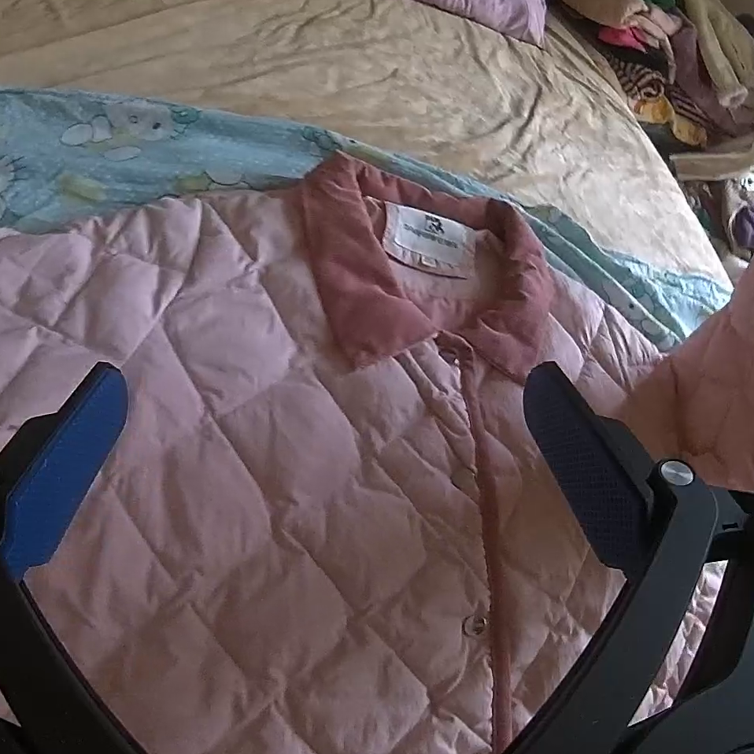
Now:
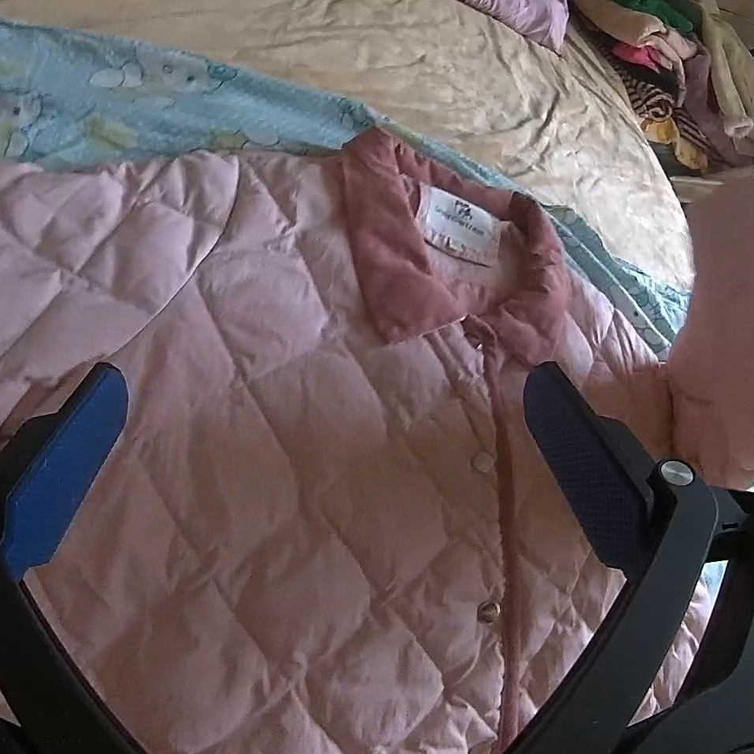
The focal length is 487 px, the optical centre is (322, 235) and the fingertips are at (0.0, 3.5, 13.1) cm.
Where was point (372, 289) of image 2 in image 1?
[338, 316]
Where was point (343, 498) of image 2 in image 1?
[316, 521]
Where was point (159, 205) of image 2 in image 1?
[125, 255]
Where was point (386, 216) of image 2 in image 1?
[348, 242]
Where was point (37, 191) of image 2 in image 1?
[12, 254]
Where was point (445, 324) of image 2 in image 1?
[416, 343]
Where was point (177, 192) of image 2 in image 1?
[142, 241]
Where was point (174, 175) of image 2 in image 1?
[139, 224]
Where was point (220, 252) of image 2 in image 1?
[184, 295]
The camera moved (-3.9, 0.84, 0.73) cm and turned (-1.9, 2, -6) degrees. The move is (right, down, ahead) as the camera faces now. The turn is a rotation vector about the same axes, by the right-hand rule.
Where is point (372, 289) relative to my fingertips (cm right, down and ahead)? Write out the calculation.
In image 1: (338, 316)
Lens distortion: small
With the camera's turn undone = (338, 316) rotated by (1.9, -2, 6) degrees = (313, 300)
Disparity in x = 313 - 372 = -59 px
Pixels from centre = 313 - 322 = -9 px
Depth = (focal length * move right - pixels from centre * move ahead) / disparity = (487 * (-3.9) - (-9) * 0.73) / (-59) = (-1899.3 - (-6.57)) / (-59) = -1892.73 / (-59) = 32.1 cm
Right of the camera = (x - centre x) * depth / focal length = (372 - 322) * 32.1 / 487 = 3.3 cm
Down from the camera = (y - centre y) * depth / focal length = (289 - 235) * 32.1 / 487 = 3.6 cm
Offset = (right, down, depth) - fingertips = (3.3, 3.6, 32.1) - (0.0, 3.5, 13.1) = (3.3, 0.1, 19.0) cm
Between the fingers? no
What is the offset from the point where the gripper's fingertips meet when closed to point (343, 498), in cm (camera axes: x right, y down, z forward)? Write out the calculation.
In image 1: (316, 521)
Lens distortion: too large to triangulate
Depth by eye ≈ 23.0 cm
Right of the camera ≈ 1.1 cm
Down from the camera ≈ 13.9 cm
Offset = (right, down, depth) - fingertips = (1.1, 13.9, 23.0) - (0.0, 3.5, 13.1) = (1.1, 10.4, 9.9) cm
Between the fingers? no
